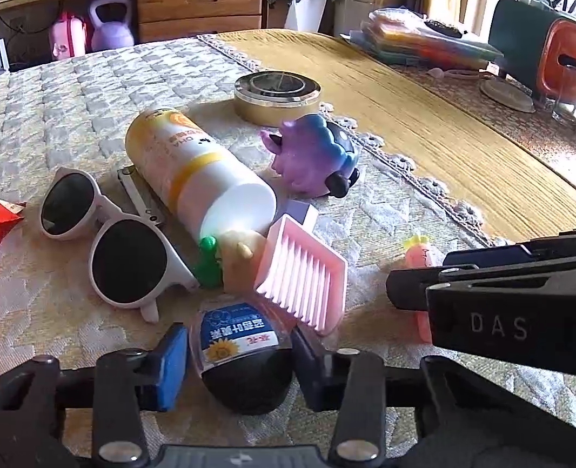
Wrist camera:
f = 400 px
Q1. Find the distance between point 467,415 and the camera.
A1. 6.8 cm

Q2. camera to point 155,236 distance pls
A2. 18.1 cm

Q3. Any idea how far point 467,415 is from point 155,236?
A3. 15.2 cm

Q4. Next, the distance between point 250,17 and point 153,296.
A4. 159.1 cm

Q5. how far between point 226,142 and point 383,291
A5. 16.8 cm

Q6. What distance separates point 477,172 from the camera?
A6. 30.7 cm

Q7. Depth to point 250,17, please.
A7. 147.6 cm

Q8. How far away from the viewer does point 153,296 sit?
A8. 17.1 cm

